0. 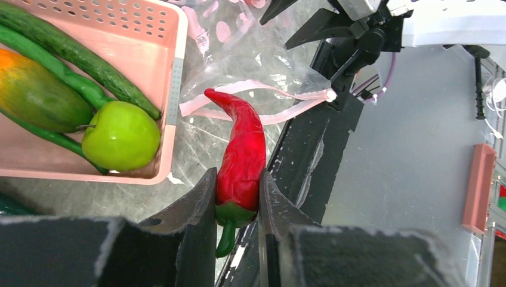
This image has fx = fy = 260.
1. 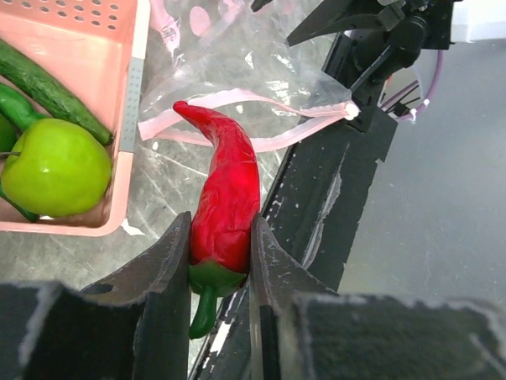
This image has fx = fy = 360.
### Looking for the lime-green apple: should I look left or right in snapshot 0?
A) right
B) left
B

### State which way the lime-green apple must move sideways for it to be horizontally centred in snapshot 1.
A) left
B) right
B

